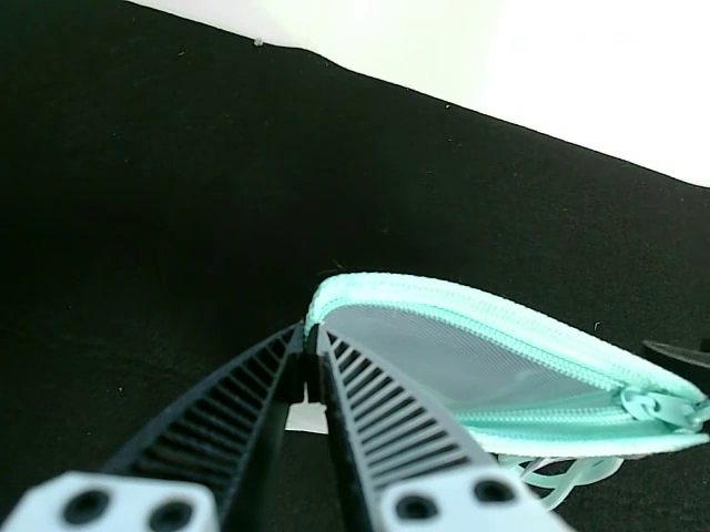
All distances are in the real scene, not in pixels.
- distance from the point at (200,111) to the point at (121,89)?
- Measured in 3D, the distance from the point at (200,111) to the point at (121,89) is 4.8 cm.
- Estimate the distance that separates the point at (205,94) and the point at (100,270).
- The vector from the point at (205,94) to the point at (100,270) has a length of 12.6 cm.
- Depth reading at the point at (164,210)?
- Seen from the camera, the point at (164,210) lies at a depth of 29.5 cm.
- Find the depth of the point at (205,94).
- The camera depth at the point at (205,94) is 31.9 cm.
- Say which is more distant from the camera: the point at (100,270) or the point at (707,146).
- Seen from the camera, of the point at (100,270) and the point at (707,146) the further one is the point at (707,146).
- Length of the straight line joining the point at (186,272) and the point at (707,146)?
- As the crow flies, the point at (186,272) to the point at (707,146) is 38.6 cm.
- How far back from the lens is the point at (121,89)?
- Seen from the camera, the point at (121,89) lies at a depth of 30.9 cm.
